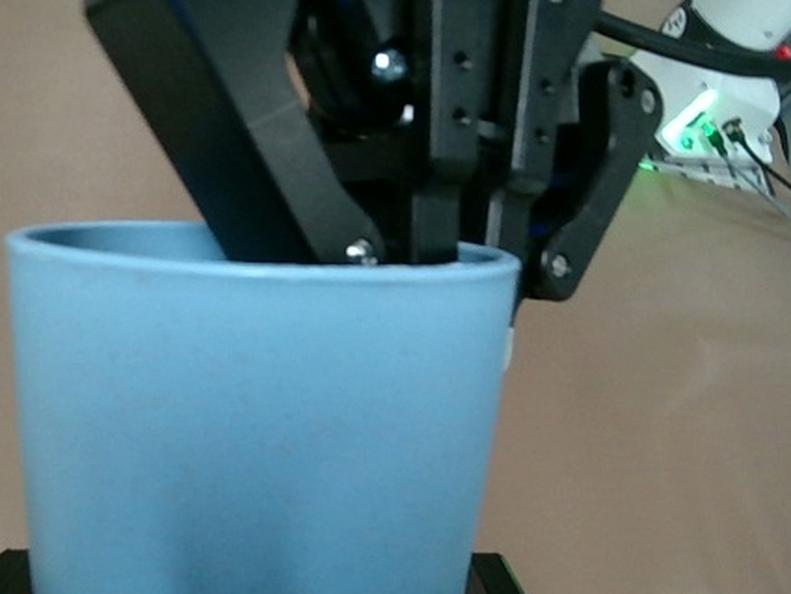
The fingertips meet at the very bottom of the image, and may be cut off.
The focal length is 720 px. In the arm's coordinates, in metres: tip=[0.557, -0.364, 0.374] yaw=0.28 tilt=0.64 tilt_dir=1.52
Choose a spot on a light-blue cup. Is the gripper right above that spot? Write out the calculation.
Light-blue cup: pixel (255, 442)
Going straight down, the gripper lands at: (256, 565)
Gap right in the picture ≈ -0.012 m
Gap up in the picture ≈ 0.006 m
Picture right, in the arm's axes = (cos(yaw), sin(yaw)) = (cos(0.28), sin(0.28)) = (0.961, 0.276)
Picture up, in the arm's axes = (-sin(yaw), cos(yaw)) = (-0.276, 0.961)
Move = gap right × picture right + gap up × picture up = -0.012 × (0.961, 0.276) + 0.006 × (-0.276, 0.961) = (-0.013, 0.002) m
Goal = tip + move = (0.557, -0.364) + (-0.013, 0.002) = (0.544, -0.362) m
Distance to move = √((-0.013)² + 0.002²) = 0.013 m
Lined up (within 0.02 m)? 0.013 < 0.02, so yes
